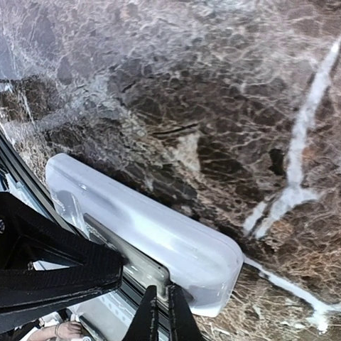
[request] how far is it the counter seen at <226, 107> to the spot at pixel <274, 280>
Tell me briefly.
[reply] Around 71 millimetres, point to point.
[request] how far is it the spot at pixel <207, 119> to the spot at pixel <243, 95>
Tell me briefly.
[reply] Around 15 millimetres, point to point.
[request] how far is it the spot at pixel <93, 221> to the spot at pixel <255, 233>
Tell me briefly.
[reply] Around 77 millimetres, point to point.
[request] how far is it the spot at pixel <159, 66> to the spot at pixel <70, 59>
Tell me briefly.
[reply] Around 59 millimetres, point to point.
[request] How much farther into the scene does the spot at pixel <93, 221> lie than the spot at pixel <207, 119>? Answer in a sentence.
[reply] The spot at pixel <93, 221> sits 39 millimetres further back.
[request] How far is the spot at pixel <274, 280> from me, looking through this camera? Tell me briefly.
[reply] Around 87 millimetres.
[request] distance camera the counter seen at <226, 107>
Answer in a sentence.
[reply] The camera is 72 millimetres from the counter seen at <226, 107>.
